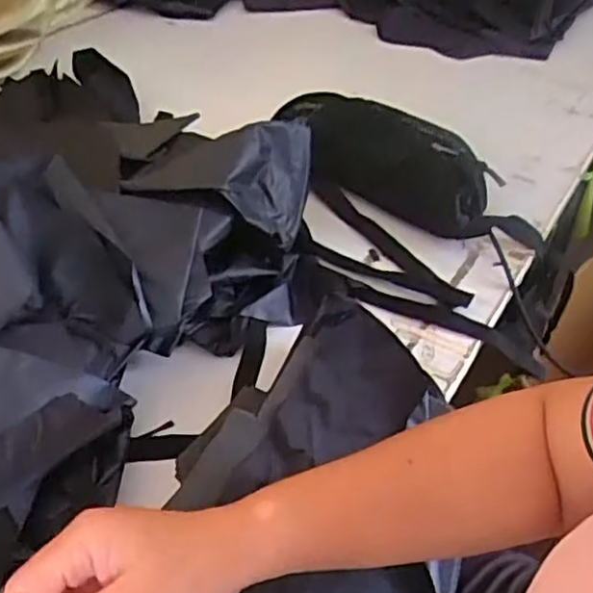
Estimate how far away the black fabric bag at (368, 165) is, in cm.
79.8
